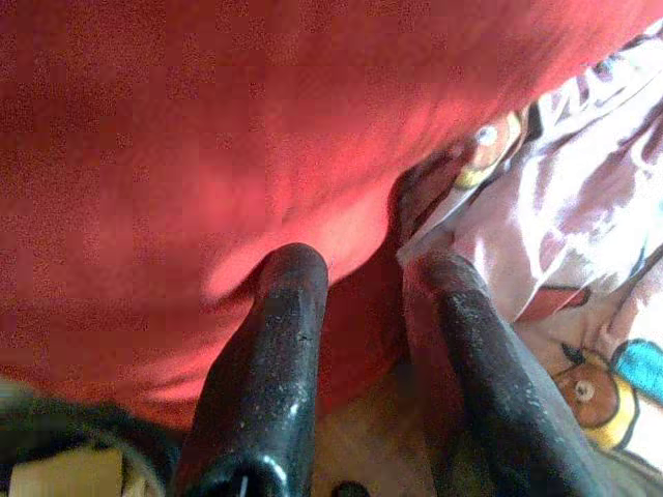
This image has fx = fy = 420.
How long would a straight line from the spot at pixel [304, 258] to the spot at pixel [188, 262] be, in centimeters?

2.4 cm

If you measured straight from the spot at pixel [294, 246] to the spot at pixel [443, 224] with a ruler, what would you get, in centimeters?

24.1 cm

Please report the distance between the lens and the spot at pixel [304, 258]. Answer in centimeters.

9.1 cm

